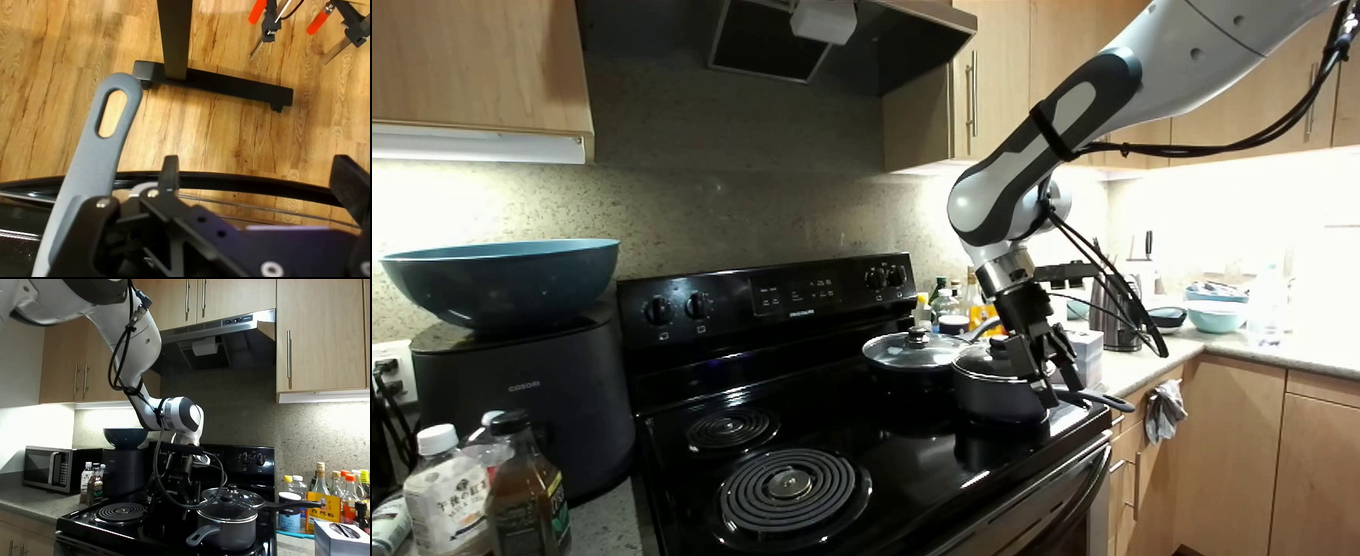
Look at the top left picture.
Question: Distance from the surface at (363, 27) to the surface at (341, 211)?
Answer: 92.1 centimetres

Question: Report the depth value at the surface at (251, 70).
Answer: 124.4 centimetres

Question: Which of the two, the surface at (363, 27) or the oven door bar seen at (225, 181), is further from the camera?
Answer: The surface at (363, 27)

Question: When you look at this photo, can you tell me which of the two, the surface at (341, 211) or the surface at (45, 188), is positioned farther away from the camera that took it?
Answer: The surface at (341, 211)

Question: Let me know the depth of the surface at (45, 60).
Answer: 122.1 centimetres

